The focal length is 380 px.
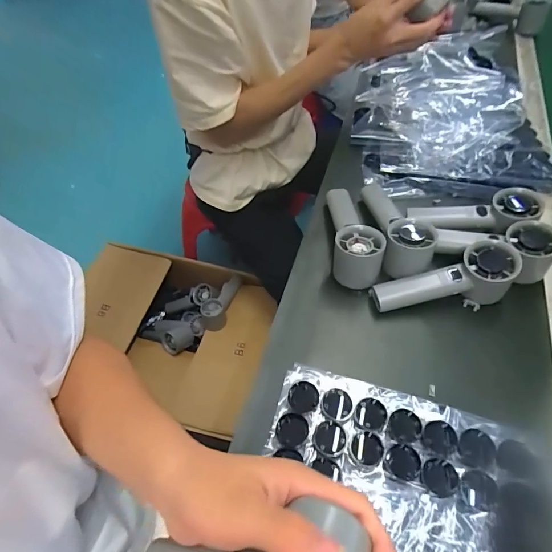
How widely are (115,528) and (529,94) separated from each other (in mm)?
940

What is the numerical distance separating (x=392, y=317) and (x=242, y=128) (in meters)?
0.454

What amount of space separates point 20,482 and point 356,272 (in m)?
0.356

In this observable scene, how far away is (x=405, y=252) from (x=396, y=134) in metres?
0.257

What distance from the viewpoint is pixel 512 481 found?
32.6 centimetres

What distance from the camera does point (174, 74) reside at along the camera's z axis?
0.569 m

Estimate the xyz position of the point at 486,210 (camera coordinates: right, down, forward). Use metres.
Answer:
(0.267, -0.084, 0.485)

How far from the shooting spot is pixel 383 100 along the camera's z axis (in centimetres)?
67.7

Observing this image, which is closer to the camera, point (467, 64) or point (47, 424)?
point (47, 424)

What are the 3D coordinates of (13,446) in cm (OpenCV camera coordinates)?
(-18.3, 11.9, 26.7)

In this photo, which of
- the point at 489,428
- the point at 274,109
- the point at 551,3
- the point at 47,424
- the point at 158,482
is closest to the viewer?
the point at 158,482

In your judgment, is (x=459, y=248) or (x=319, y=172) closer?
(x=459, y=248)

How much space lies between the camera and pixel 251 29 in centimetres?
59.6

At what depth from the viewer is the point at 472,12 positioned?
0.962 metres

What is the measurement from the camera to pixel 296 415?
0.366m

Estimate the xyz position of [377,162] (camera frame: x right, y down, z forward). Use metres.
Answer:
(0.158, -0.176, 0.595)

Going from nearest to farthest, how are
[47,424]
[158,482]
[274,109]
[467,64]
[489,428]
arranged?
[158,482] < [47,424] < [489,428] < [274,109] < [467,64]

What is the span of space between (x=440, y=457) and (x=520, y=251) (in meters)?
0.258

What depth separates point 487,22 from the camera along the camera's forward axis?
0.898m

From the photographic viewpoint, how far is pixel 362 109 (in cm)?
68.7

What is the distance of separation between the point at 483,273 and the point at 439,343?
4.23 inches

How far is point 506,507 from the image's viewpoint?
318 mm
